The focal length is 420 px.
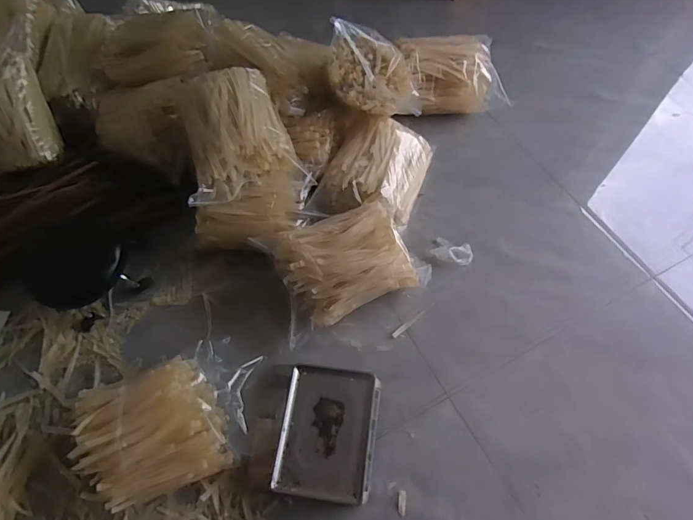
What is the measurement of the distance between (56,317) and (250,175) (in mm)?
845

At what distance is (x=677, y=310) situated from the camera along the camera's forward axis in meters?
1.393

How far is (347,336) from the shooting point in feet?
4.471

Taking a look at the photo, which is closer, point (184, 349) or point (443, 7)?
point (184, 349)

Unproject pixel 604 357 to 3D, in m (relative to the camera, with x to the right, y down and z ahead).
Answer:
(0.780, 0.297, 1.275)

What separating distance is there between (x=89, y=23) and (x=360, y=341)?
1.622 meters

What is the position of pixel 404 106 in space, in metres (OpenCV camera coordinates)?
(0.200, -0.531, 1.472)

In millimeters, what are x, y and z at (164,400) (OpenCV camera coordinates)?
(-505, 391, 1152)

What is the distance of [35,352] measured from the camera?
1.415 meters

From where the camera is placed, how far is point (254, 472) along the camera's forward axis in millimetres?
1161

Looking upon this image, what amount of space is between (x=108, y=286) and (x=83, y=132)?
600mm

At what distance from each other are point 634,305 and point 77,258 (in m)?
1.872

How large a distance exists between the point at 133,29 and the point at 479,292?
1.482 meters

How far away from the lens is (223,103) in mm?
1330

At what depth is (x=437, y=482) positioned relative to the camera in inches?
45.85

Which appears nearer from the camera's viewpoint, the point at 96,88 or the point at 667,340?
the point at 667,340

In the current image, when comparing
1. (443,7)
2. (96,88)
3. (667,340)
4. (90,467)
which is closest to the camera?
(90,467)

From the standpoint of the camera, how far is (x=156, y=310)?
1454mm

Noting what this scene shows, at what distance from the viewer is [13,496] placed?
1.161m

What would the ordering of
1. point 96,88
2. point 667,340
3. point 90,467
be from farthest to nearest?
1. point 96,88
2. point 667,340
3. point 90,467

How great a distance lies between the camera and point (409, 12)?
2260 millimetres

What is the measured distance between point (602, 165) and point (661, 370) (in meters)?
1.064

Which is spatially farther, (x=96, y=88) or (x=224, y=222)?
(x=96, y=88)
